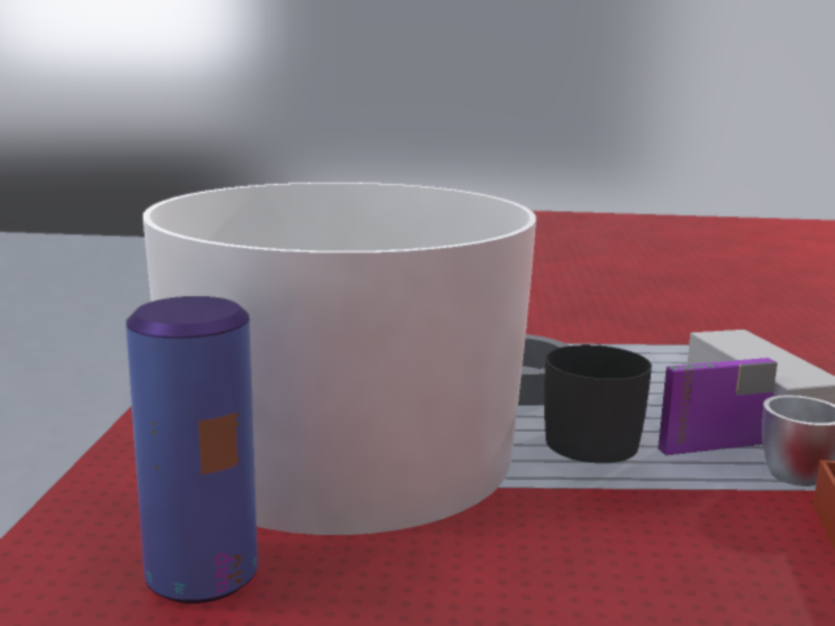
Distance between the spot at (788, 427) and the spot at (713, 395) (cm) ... 6
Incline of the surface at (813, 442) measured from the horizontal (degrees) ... 86
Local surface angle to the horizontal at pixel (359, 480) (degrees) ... 87
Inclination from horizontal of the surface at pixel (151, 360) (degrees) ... 90
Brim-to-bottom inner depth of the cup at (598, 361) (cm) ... 5
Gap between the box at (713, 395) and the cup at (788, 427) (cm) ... 2
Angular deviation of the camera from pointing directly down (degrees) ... 74
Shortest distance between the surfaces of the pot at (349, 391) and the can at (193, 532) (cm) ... 2
